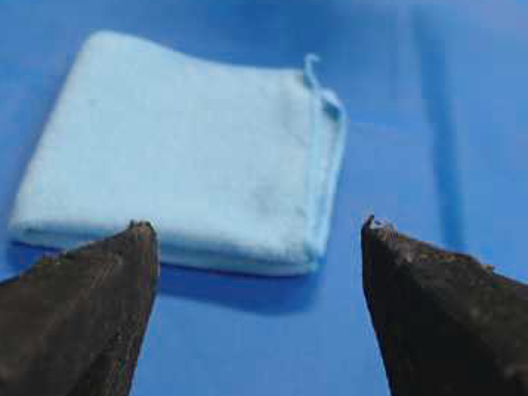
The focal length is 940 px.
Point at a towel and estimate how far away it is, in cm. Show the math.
Position in the image: (182, 152)
Opposite edges: (40, 137), (339, 171)
Size in pixels = √((339 - 40)² + (171 - 137)²) = 301 px
True size ≈ 15.6 cm
Distance = focal length × true size / size in pixels = 940 × 15.6 / 301 = 48.7 cm
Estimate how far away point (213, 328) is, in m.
0.425
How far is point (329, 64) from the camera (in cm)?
57.6
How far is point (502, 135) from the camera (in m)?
0.542
